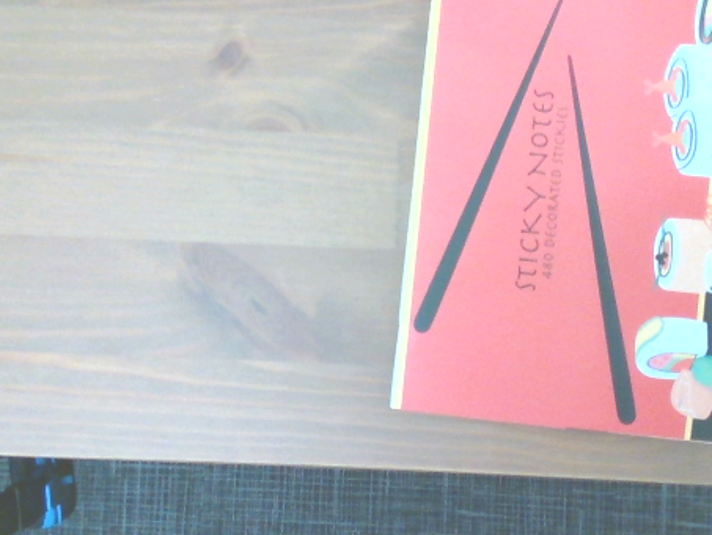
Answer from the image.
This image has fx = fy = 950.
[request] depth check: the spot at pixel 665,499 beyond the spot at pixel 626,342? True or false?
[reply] true
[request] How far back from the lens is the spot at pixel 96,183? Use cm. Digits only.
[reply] 41.3
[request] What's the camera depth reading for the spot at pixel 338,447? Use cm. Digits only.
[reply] 40.6
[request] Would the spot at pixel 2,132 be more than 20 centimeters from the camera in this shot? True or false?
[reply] true
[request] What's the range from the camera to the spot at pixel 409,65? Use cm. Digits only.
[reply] 40.4
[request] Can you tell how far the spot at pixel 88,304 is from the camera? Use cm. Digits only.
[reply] 41.3
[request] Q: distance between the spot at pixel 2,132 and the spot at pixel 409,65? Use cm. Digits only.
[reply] 17.8
